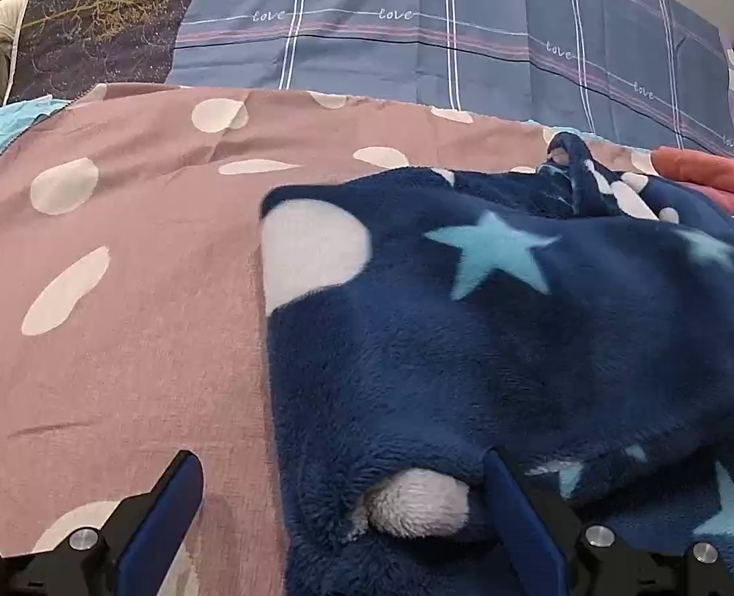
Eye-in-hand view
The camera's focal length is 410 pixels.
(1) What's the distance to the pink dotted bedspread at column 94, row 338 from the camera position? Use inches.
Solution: 6.1
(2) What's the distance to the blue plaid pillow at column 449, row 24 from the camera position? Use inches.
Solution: 26.5
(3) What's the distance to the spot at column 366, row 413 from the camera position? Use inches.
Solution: 4.0
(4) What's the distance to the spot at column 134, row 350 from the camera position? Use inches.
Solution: 5.9
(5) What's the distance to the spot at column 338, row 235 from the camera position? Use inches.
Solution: 6.4
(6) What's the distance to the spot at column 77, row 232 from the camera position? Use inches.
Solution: 9.6
